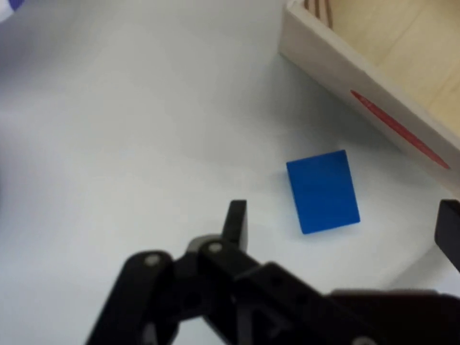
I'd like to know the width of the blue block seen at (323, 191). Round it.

Approximately 3 cm.

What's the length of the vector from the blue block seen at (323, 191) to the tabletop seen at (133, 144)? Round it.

Approximately 10 cm.

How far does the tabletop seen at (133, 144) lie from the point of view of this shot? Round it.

Approximately 18 cm.

